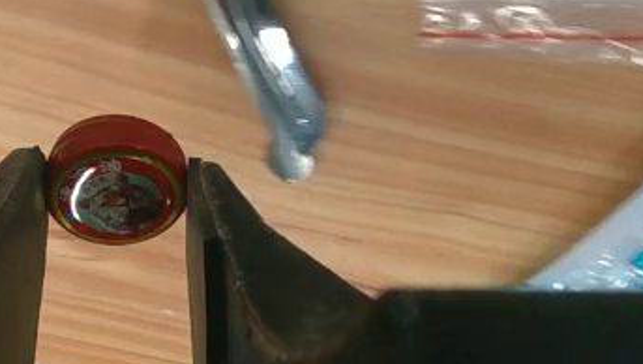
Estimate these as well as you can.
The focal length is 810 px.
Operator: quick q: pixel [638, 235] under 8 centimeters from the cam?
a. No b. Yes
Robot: a
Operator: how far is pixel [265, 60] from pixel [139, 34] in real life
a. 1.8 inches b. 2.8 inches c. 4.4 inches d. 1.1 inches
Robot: d
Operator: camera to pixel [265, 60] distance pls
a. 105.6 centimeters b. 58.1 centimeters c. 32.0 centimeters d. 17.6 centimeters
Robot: d
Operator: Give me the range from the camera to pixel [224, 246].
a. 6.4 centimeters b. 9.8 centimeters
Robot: b
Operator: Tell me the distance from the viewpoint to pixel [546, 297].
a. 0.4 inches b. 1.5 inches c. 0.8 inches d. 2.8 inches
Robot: b
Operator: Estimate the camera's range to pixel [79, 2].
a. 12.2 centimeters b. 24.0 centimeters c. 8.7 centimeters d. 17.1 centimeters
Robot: d
